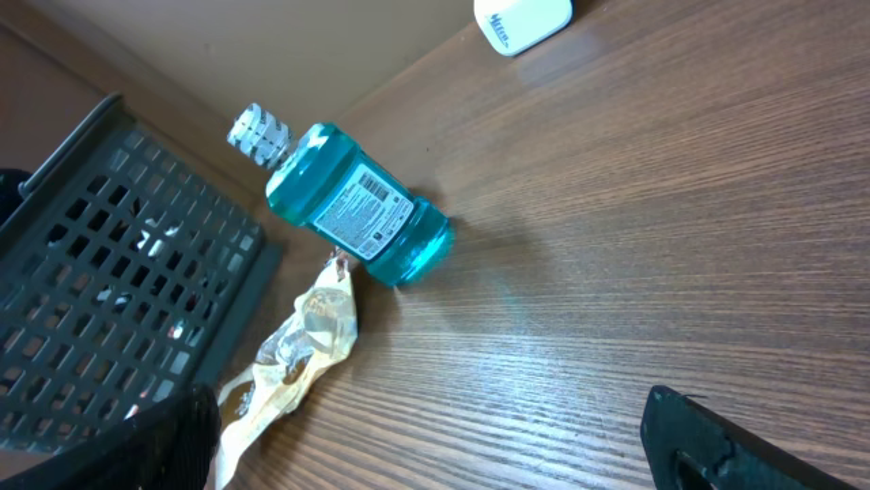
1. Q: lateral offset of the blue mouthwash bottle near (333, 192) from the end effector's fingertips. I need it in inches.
left by 2.8 inches
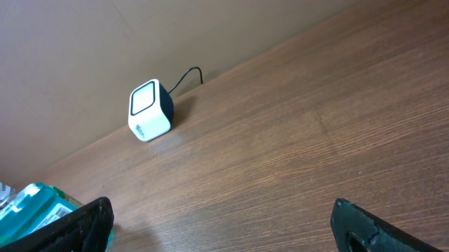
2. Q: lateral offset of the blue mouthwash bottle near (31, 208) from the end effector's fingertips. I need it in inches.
left by 9.4 inches
